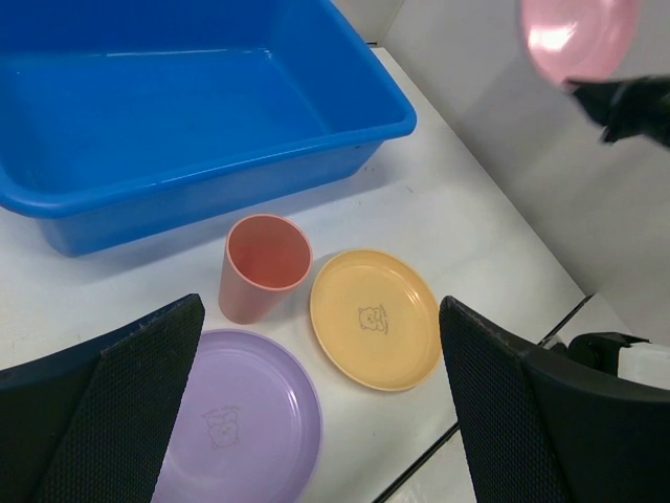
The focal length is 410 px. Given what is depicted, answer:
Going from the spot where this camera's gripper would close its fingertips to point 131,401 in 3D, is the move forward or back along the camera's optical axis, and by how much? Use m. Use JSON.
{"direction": "back", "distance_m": 0.052}

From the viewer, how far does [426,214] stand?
28.21 inches

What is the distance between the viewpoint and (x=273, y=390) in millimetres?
464

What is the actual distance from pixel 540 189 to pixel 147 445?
2.820ft

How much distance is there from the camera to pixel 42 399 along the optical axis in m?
0.068

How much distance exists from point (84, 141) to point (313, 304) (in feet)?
1.172

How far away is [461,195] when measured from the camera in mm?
784

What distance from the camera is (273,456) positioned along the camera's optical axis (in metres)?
0.429

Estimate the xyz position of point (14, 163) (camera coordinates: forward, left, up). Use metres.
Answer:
(0.450, 0.355, 0.101)

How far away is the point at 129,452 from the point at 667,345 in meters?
0.913

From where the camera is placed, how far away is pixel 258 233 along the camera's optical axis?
436 mm

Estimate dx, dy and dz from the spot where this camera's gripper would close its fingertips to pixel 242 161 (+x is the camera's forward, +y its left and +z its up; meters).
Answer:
(0.272, 0.089, 0.113)

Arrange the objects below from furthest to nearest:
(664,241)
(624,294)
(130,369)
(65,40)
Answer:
(624,294)
(664,241)
(65,40)
(130,369)

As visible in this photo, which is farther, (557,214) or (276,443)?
(557,214)

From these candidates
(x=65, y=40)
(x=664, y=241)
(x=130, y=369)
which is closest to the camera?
(x=130, y=369)

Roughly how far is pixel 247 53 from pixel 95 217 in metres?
0.481

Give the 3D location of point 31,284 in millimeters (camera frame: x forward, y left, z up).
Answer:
(418, 312, -30)

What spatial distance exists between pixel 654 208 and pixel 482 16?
471 millimetres

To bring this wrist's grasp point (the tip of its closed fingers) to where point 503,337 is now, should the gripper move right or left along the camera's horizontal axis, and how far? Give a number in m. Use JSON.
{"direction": "right", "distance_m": 0.048}

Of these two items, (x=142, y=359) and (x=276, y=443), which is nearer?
(x=142, y=359)

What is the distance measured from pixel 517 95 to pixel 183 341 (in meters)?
0.840

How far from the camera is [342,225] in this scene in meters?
0.628

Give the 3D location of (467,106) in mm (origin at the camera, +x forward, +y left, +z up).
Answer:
(871, -282, 317)

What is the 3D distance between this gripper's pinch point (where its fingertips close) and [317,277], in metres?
0.385

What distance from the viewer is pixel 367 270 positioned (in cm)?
59.9

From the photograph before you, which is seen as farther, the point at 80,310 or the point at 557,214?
the point at 557,214

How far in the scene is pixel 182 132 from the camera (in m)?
0.587
